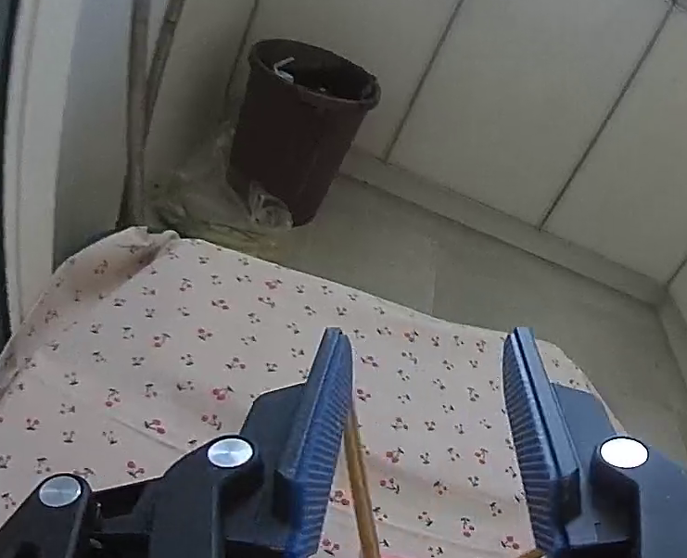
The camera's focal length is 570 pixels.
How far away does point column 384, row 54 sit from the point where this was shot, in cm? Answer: 112.4 cm
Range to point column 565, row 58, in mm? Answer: 1050 mm
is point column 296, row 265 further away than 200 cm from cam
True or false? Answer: false
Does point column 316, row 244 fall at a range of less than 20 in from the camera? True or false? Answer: false
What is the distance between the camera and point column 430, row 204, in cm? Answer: 132.3 cm
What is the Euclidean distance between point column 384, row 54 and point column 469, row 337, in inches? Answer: 29.0 in
